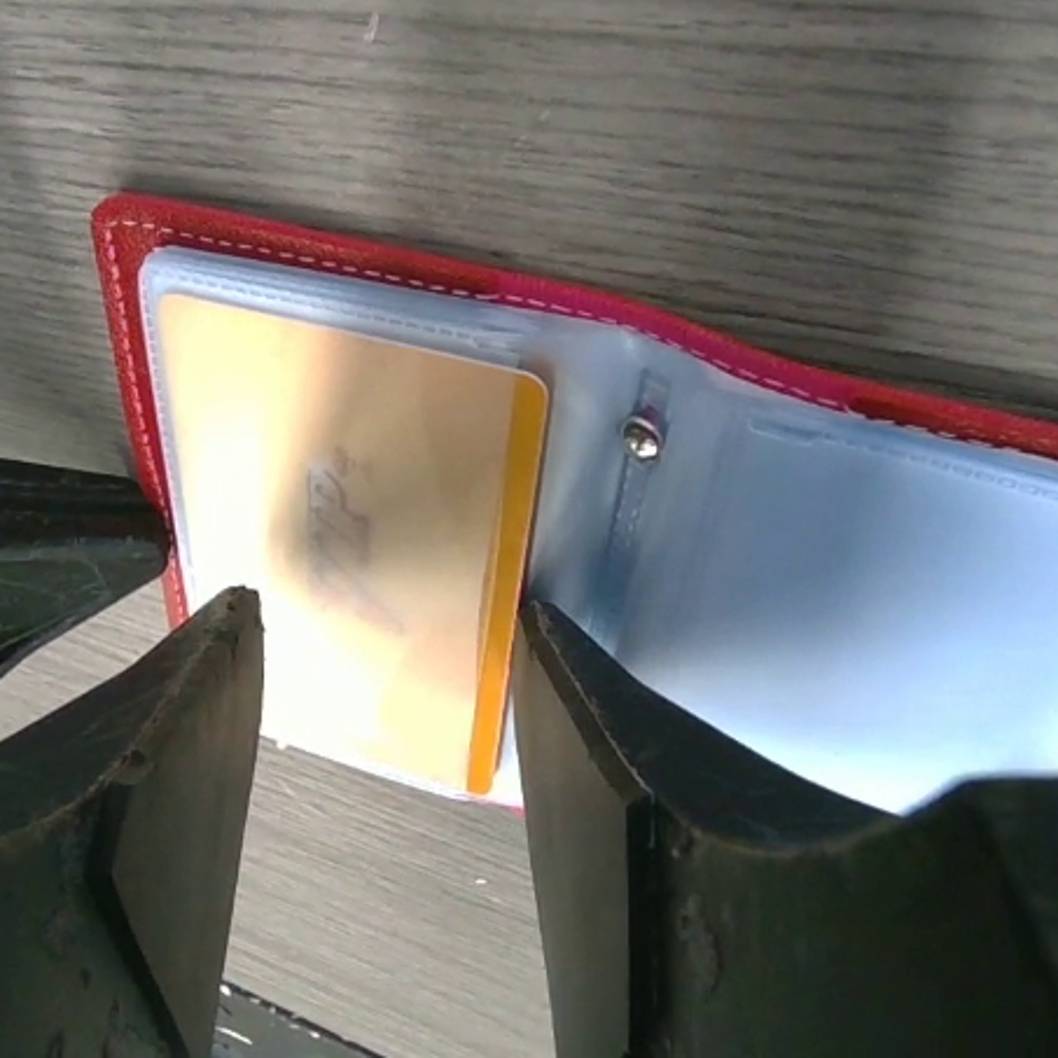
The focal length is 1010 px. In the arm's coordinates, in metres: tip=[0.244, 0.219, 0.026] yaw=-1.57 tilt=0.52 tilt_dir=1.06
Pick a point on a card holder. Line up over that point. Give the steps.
Card holder: pixel (947, 603)
Spot straight below the gripper: (399, 596)
Offset right in the picture: about 0.069 m
Offset up in the picture: about 0.026 m
Picture right, in the arm's axes = (cos(yaw), sin(yaw)) = (cos(-1.57), sin(-1.57)) = (0.001, -1.000)
Picture up, in the arm's axes = (-sin(yaw), cos(yaw)) = (1.000, 0.001)
Move = offset right * picture right + offset up * picture up = 0.069 * (0.001, -1.000) + 0.026 * (1.000, 0.001) = (0.026, -0.069) m
New position = tip + move = (0.244, 0.219) + (0.026, -0.069) = (0.270, 0.150) m
Distance to move = sqrt(0.026^2 + (-0.069)^2) = 0.074 m
Lined up before the move (within 0.02 m)? 0.074 >= 0.02, so no
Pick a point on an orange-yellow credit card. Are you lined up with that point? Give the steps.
Orange-yellow credit card: pixel (353, 440)
Spot straight below the gripper: (399, 596)
Offset right in the picture: about -0.007 m
Offset up in the picture: about 0.026 m
Picture right, in the arm's axes = (cos(yaw), sin(yaw)) = (cos(-1.57), sin(-1.57)) = (0.001, -1.000)
Picture up, in the arm's axes = (-sin(yaw), cos(yaw)) = (1.000, 0.001)
Move = offset right * picture right + offset up * picture up = -0.007 * (0.001, -1.000) + 0.026 * (1.000, 0.001) = (0.026, 0.007) m
New position = tip + move = (0.244, 0.219) + (0.026, 0.007) = (0.270, 0.226) m
Distance to move = sqrt(0.026^2 + 0.007^2) = 0.027 m
Lined up (within 0.02 m)? 0.027 >= 0.02, so no
